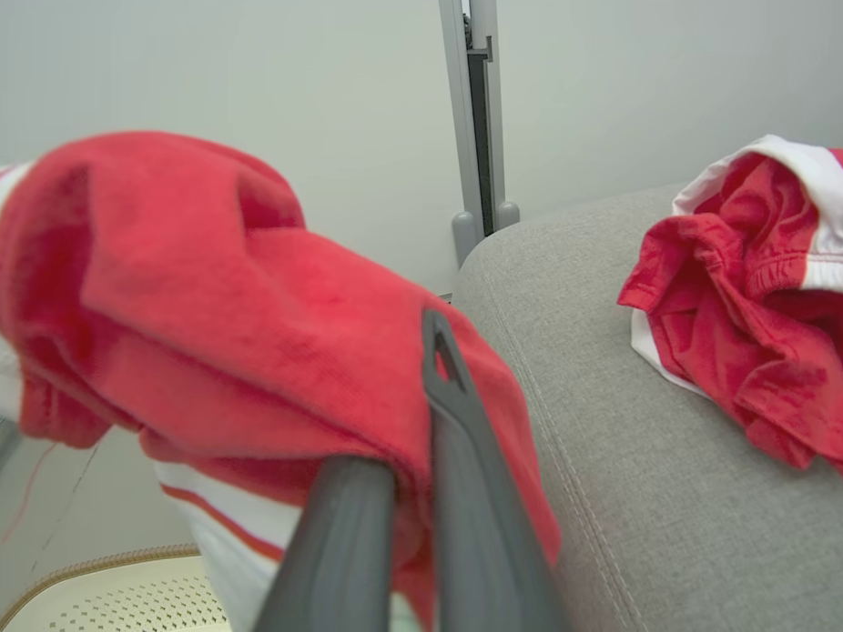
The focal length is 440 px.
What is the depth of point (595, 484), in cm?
23.8
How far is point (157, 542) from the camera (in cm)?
62.2
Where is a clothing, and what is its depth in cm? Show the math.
Position in the image: (768, 289)
Opposite edges: (741, 425), (817, 147)
Size in the image = √((817 - 741)² + (425 - 147)²) = 288 px
True size ≈ 13.7 cm
Distance from the camera = focal length × true size / size in the image = 440 × 13.7 / 288 = 20.9 cm
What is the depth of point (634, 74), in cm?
66.3
